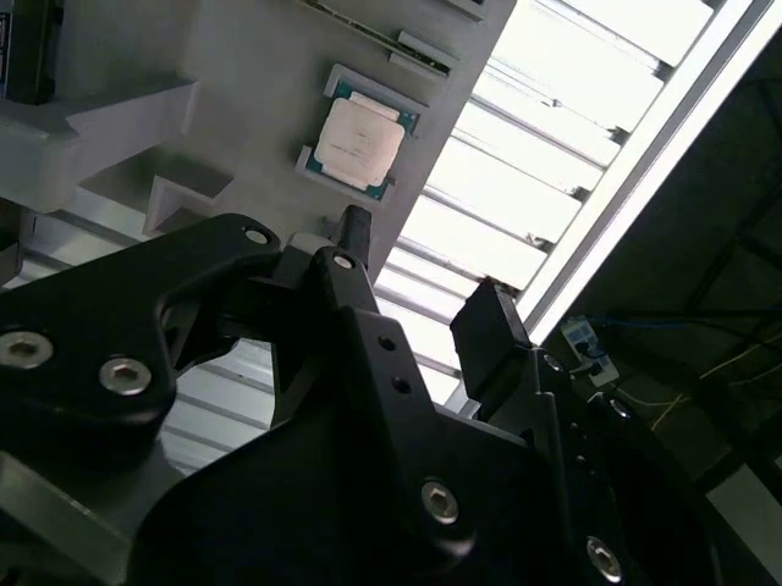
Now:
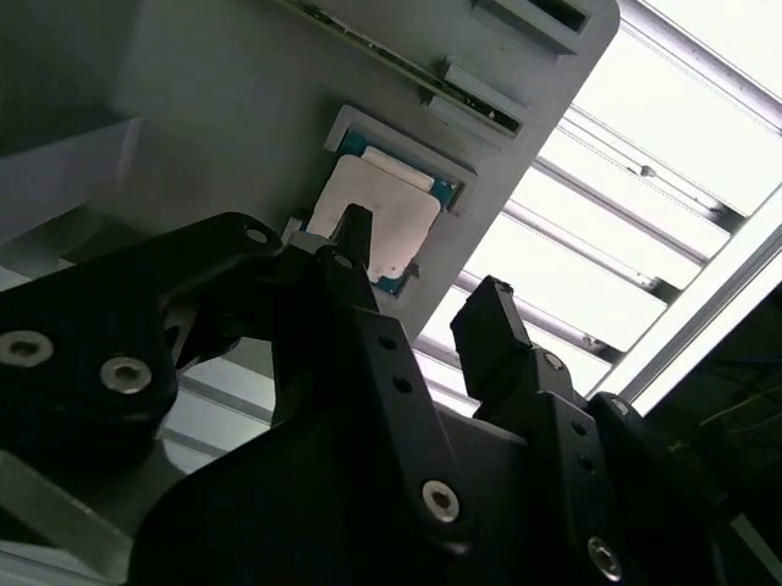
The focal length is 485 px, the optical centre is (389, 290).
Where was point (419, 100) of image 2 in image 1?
[386, 57]
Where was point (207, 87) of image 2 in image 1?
[243, 57]
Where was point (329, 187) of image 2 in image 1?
[327, 121]
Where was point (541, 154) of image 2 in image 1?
[475, 92]
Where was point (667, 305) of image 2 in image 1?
[582, 203]
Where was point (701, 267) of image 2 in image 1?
[602, 172]
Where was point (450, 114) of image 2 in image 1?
[405, 65]
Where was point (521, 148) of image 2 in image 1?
[455, 86]
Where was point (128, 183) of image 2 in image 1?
[191, 128]
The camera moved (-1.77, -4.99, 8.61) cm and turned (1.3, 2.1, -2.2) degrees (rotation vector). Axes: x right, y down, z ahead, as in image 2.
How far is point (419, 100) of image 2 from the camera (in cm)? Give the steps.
Same point in image 1: (386, 57)
Lens distortion: small
Corrected for the turn = (386, 57) rotated by (-1.3, -2.1, 2.2) degrees = (377, 70)
Shift in x = 377 − 419 = -42 px
Pixels from centre = 377 − 389 = -12 px
Depth = (focal length × move right − pixels from centre × move ahead) / shift = (485 × (-1.77) − (-12) × 8.61) / (-42) = (-858.45 − (-103.32)) / (-42) = -755.13 / (-42) = 18.0 cm
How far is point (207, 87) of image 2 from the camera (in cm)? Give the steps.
Same point in image 1: (243, 57)
Lens distortion: small
Corrected for the turn = (243, 57) rotated by (-1.3, -2.1, 2.2) degrees = (234, 62)
Shift in x = 234 − 207 = 27 px
Pixels from centre = 234 − 389 = -155 px
Depth = (focal length × move right − pixels from centre × move ahead) / shift = (485 × (-1.77) − (-155) × 8.61) / 27 = (-858.45 − (-1334.55)) / 27 = 476.1 / 27 = 17.6 cm
